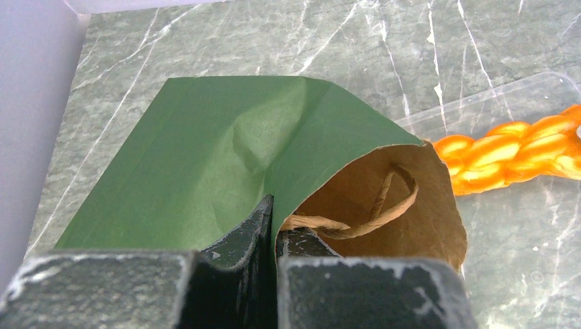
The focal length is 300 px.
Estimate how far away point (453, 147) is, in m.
0.294
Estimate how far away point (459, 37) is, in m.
0.363
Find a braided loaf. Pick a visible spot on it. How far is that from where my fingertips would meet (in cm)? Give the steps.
Where the fingertips would meet: at (277, 201), depth ≈ 14.9 cm
Braided loaf: at (523, 151), depth ≈ 28.1 cm
Ahead = object depth - fingertip depth = 28.1 - 14.9 = 13.2 cm
Right of the fingertips ≈ 23.1 cm
Down from the fingertips ≈ -3.2 cm
Total distance = sqrt(ahead^2 + right^2 + down^2) = sqrt(13.2^2 + 23.1^2 + (-3.2)^2) = 26.8 cm
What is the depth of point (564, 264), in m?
0.278
